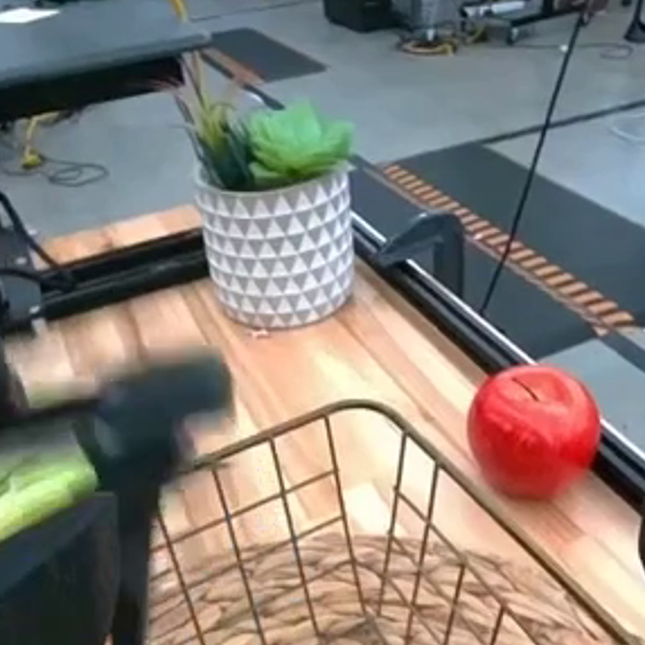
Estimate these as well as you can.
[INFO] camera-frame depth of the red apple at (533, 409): 0.435m.
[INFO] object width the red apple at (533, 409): 0.078m.
